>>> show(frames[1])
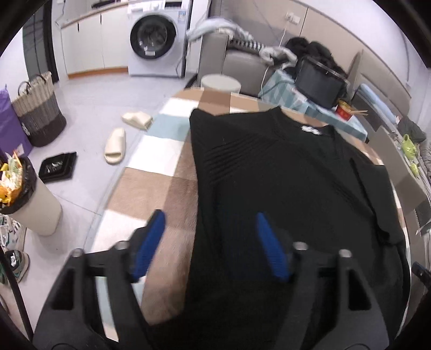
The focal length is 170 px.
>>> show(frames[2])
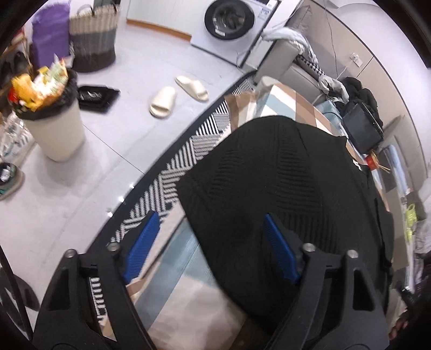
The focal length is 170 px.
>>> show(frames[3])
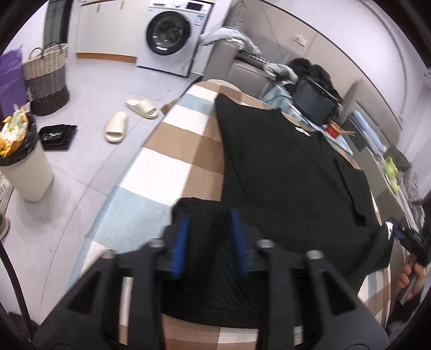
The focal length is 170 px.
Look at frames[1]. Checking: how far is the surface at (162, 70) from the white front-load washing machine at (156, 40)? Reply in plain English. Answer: Around 34.7 centimetres, point to point.
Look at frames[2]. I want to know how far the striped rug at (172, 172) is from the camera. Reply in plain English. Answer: I'd estimate 65.0 centimetres.
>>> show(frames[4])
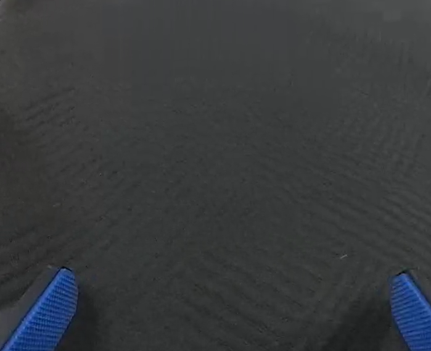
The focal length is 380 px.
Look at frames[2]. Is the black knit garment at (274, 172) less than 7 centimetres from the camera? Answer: No
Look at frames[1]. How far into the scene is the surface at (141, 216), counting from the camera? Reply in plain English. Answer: About 15.3 centimetres.
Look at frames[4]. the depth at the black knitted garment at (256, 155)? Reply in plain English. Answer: Close to 14.9 centimetres.
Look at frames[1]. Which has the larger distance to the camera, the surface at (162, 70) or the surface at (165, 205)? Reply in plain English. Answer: The surface at (162, 70), I'd say.
